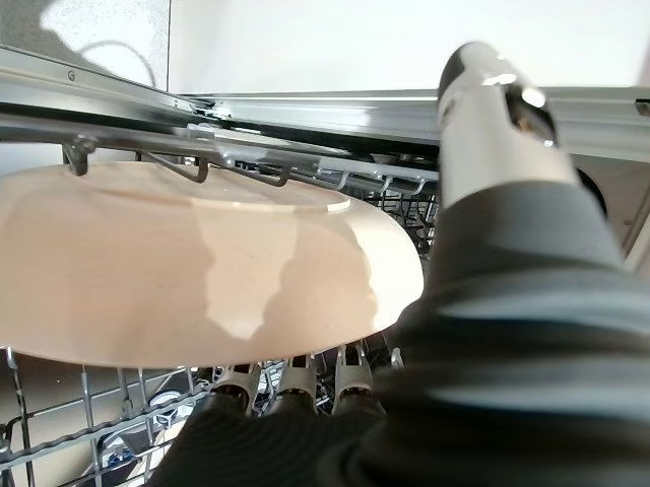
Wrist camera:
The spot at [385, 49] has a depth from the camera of 205 mm.
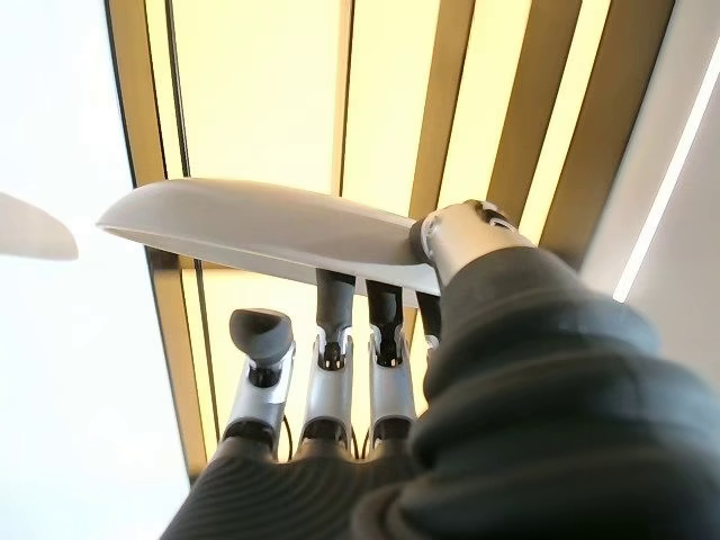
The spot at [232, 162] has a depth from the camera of 462 mm.
